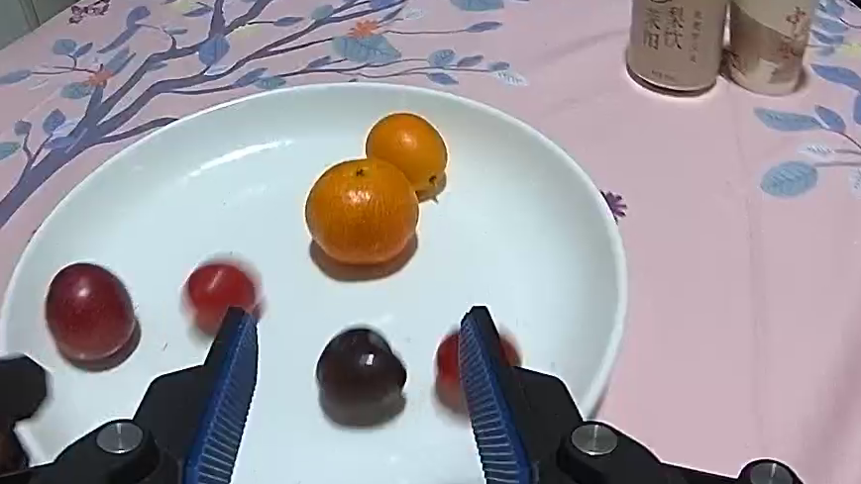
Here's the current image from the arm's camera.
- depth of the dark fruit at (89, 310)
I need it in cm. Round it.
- Approximately 22 centimeters
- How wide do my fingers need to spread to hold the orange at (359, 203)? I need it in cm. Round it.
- Approximately 5 centimeters
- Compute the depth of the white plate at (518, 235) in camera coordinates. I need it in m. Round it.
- Approximately 0.26 meters
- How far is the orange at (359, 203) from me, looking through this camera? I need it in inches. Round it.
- Approximately 10 inches
